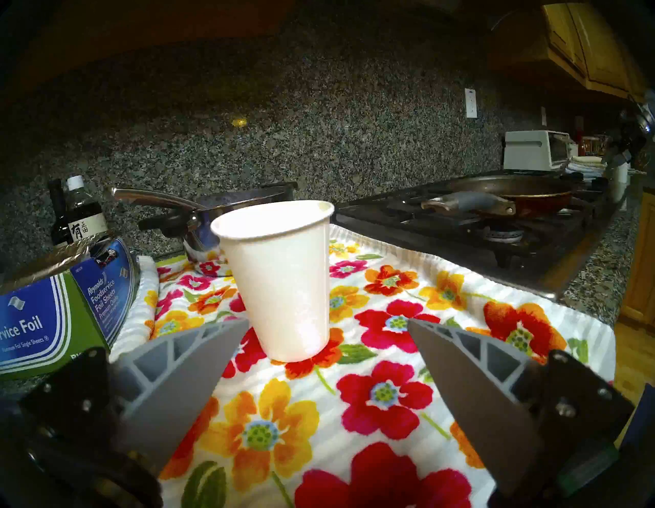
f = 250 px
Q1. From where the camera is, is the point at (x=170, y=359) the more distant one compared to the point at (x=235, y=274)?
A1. Nope.

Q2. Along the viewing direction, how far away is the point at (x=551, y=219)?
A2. The z-distance from the camera to the point at (x=551, y=219) is 30.6 cm.

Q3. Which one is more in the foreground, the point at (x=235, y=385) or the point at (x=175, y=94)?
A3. Of the point at (x=175, y=94) and the point at (x=235, y=385), the one nearer the lens is the point at (x=235, y=385).

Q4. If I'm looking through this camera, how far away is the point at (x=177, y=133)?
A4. By my estimate, the point at (x=177, y=133) is 48.6 cm from the camera.

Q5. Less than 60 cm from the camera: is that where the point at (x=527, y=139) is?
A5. Nope.

